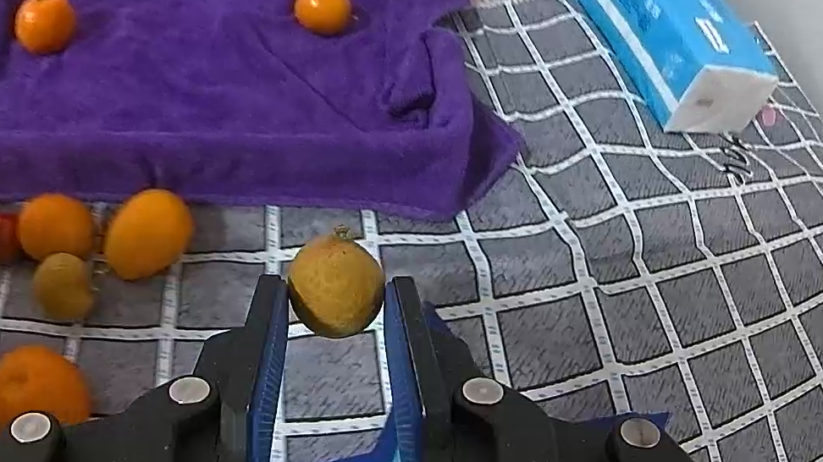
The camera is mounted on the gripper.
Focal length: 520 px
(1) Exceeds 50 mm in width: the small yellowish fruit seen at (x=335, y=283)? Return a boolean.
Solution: false
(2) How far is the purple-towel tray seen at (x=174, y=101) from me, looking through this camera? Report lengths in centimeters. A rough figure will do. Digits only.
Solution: 28
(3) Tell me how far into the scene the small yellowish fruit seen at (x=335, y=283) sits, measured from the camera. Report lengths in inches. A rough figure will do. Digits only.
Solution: 4
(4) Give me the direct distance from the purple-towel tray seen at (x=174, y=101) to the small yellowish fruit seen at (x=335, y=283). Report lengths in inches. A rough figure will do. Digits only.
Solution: 8
